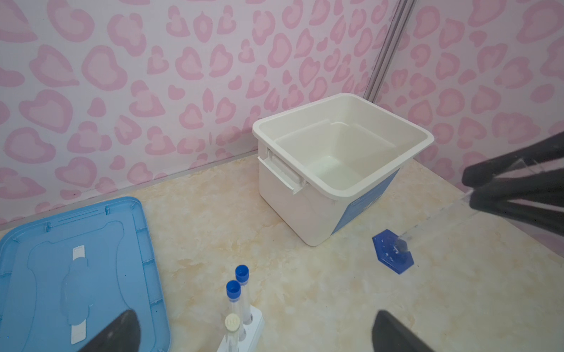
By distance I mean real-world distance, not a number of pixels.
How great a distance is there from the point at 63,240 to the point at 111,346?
494 mm

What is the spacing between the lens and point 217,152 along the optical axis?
66.1 cm

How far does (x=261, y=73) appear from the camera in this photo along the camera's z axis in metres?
0.61

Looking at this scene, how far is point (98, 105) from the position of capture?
428mm

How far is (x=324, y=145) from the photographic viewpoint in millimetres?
697

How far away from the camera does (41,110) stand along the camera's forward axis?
377mm

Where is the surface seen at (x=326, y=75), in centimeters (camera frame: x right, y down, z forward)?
(12.8, -28.0, 75.1)

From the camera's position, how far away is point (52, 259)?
372 millimetres

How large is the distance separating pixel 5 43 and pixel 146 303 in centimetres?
42.9

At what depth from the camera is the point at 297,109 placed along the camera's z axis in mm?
554

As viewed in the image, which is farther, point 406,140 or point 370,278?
point 406,140

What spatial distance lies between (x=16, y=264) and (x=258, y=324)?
43.0 cm

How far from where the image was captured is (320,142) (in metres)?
0.67

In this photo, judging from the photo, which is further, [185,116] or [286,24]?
[286,24]

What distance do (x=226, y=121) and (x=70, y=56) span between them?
1.086 ft

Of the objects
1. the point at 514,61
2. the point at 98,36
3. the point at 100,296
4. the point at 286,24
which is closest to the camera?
the point at 100,296

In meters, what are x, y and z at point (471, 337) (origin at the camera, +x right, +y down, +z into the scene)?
(0.310, 0.252, 0.425)

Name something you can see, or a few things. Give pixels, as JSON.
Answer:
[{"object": "tiny blue-based cylinder", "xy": [393, 251]}]
